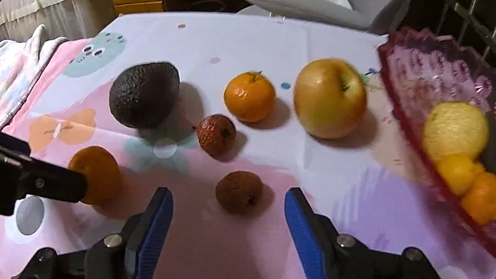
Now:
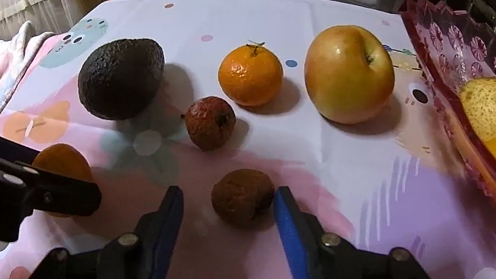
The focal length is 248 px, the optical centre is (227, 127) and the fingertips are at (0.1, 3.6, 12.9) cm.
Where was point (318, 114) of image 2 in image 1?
[303, 130]
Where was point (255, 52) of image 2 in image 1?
[254, 79]
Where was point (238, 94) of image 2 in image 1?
[238, 113]
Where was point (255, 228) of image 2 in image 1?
[247, 215]
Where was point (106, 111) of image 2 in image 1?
[134, 122]
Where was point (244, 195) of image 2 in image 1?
[240, 189]
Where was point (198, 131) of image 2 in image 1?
[206, 141]
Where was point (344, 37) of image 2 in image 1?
[325, 70]
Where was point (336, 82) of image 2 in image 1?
[316, 107]
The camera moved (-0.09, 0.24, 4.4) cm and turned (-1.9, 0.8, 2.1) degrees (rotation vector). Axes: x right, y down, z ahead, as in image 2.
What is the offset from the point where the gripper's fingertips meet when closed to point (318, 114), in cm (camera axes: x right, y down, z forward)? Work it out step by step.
In image 1: (303, 130)
Lens distortion: too large to triangulate
Depth ≈ 17.2 cm
Right of the camera ≈ 6.6 cm
Down from the camera ≈ -1.0 cm
Offset = (right, down, depth) − fingertips = (6.6, -1.0, 17.2) − (0.1, 3.6, 12.9) = (6.5, -4.6, 4.3) cm
Is that point where the fingertips would close? no
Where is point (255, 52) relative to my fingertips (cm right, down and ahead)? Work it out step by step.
In image 1: (254, 79)
Lens distortion: small
Corrected for the turn = (254, 79) rotated by (1.9, -0.8, -2.1) degrees = (249, 70)
Parallax in y = 70 − 52 = 18 px
Pixels from centre = 70 − 127 = -57 px
Depth = (focal length × move down − pixels from centre × move ahead) ÷ parallax = (248 × 0.24 − (-57) × 4.4) ÷ 18 = (59.52 − (-250.8)) ÷ 18 = 310.32 ÷ 18 = 17.2 cm
Right of the camera ≈ 2.0 cm
Down from the camera ≈ -5.4 cm
Offset = (right, down, depth) − fingertips = (2.0, -5.4, 17.2) − (0.1, 3.6, 12.9) = (1.9, -9.0, 4.3) cm
Is that point where the fingertips would close? no
